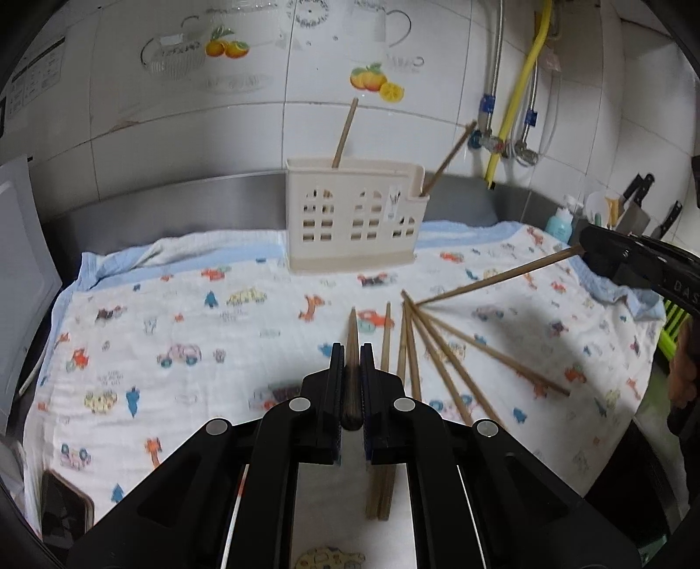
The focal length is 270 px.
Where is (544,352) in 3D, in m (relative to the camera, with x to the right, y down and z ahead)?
(0.247, 0.090, 0.277)

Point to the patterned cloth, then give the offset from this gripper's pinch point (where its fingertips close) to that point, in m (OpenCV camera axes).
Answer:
(175, 315), offset (-0.209, 0.004, 0.136)

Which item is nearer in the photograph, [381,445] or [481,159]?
[381,445]

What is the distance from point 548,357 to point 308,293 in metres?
0.323

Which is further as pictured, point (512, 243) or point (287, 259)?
point (512, 243)

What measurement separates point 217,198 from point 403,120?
13.28 inches

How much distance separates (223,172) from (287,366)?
311 mm

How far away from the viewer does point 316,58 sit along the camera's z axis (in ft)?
0.978

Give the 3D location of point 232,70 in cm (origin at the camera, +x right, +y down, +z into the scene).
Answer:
(-17.2, -30.6, 26.7)

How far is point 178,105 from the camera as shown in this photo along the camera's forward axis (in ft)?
0.869

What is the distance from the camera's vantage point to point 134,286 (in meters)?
0.293

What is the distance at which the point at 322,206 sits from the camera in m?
0.311

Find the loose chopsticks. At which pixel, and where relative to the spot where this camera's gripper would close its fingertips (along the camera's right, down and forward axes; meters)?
[435,356], offset (0.085, 0.041, 0.133)

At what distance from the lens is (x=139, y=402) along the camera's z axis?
0.172m

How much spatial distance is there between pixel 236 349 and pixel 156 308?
134 millimetres

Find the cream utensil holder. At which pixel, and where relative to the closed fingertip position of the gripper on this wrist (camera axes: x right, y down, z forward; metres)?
(350, 219), offset (-0.003, -0.114, 0.200)

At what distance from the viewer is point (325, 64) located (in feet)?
1.014

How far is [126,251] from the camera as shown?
0.316m

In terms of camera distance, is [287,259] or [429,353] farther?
[287,259]

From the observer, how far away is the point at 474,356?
26.9 centimetres
